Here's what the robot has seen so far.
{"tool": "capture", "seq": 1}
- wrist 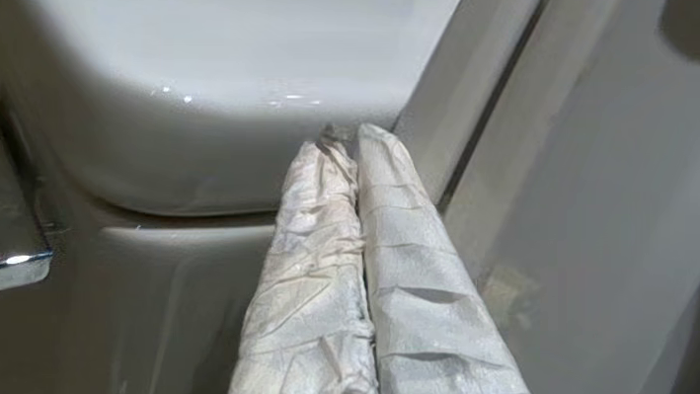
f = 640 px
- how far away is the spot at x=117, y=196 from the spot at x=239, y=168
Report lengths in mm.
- Somewhere around 29mm.
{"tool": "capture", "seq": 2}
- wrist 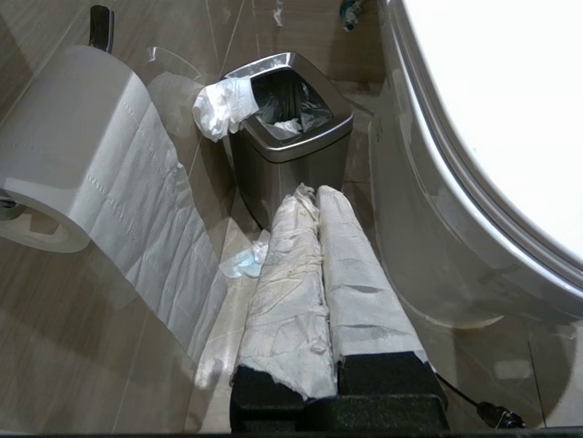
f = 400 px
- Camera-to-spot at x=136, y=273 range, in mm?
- 238mm or so.
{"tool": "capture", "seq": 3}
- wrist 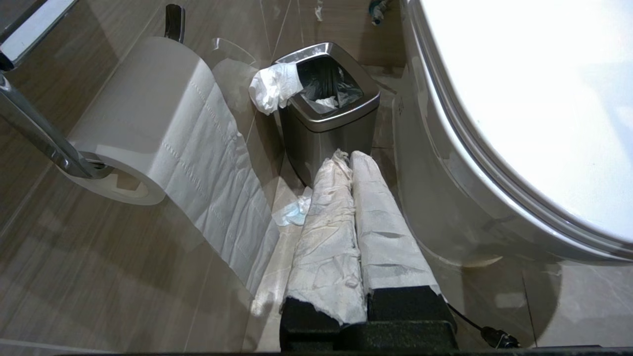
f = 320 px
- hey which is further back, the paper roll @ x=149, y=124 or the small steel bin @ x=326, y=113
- That's the small steel bin.
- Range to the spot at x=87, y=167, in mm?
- Somewhere near 161mm.
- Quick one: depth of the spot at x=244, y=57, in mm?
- Roughly 561mm from the viewpoint.
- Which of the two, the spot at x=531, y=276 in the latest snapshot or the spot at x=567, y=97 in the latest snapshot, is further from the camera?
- The spot at x=531, y=276 in the latest snapshot, it's more distant.
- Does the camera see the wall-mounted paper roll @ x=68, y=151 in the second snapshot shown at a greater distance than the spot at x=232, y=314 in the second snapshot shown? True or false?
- False
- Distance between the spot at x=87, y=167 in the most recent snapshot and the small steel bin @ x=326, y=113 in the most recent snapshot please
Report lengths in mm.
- About 504mm.
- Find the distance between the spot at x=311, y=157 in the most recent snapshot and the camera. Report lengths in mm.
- It's roughly 723mm from the lens.
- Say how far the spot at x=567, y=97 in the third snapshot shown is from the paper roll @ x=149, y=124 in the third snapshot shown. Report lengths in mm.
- Close to 466mm.
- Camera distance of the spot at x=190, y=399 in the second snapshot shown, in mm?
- 690mm, roughly.
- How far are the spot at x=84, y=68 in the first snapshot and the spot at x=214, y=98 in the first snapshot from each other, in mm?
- Approximately 30mm.
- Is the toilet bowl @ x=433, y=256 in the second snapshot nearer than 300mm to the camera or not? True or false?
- False
